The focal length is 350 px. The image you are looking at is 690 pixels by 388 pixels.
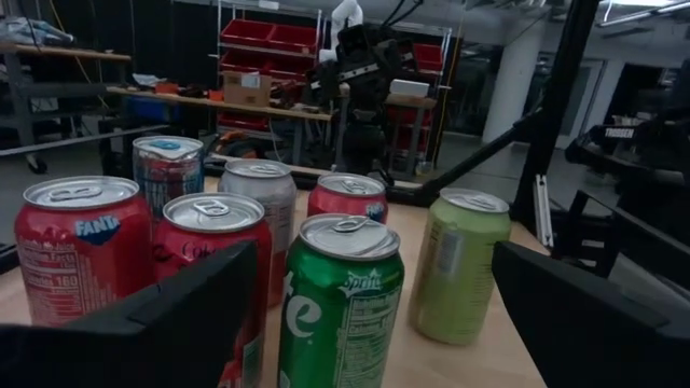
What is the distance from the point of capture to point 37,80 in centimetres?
298.2

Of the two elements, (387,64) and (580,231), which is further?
(580,231)

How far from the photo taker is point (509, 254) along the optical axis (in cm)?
9.9

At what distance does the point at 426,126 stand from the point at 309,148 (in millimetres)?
1191

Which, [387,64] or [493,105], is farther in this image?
[493,105]

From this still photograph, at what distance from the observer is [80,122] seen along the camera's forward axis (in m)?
3.195

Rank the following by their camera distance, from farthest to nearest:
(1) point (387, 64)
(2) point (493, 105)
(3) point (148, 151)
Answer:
(2) point (493, 105) > (1) point (387, 64) > (3) point (148, 151)

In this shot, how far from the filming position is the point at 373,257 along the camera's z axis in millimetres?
173

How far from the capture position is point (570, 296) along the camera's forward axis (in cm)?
7.6

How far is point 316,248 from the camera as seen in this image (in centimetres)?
17.5

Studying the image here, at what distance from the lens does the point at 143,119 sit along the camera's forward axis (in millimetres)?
3017

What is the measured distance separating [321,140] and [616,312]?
10.060 feet

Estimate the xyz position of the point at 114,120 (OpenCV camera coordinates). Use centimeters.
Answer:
(-194.7, -64.8, 289.0)

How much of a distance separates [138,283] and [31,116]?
144.87 inches

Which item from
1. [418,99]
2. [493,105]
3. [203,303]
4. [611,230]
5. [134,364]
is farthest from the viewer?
[493,105]

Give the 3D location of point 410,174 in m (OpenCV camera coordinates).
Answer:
(0.606, -0.229, 3.396)

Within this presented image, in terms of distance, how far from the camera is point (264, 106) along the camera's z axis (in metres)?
2.761

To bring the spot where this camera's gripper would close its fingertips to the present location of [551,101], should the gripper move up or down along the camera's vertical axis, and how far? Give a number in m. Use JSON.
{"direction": "up", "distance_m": 0.203}

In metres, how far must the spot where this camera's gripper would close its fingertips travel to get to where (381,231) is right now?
0.086

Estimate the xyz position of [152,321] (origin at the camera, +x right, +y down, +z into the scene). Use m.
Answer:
(-0.033, 0.021, 0.058)

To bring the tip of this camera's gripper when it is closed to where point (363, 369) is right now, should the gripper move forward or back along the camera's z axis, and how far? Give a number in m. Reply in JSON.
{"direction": "forward", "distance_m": 0.085}

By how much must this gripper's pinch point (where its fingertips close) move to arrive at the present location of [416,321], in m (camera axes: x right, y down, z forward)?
(0.053, 0.095, 0.212)

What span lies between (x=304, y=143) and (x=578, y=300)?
301.5 centimetres

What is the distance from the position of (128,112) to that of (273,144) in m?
1.271

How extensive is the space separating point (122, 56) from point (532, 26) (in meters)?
4.275

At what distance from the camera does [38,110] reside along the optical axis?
10.055ft

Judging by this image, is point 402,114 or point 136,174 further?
point 402,114
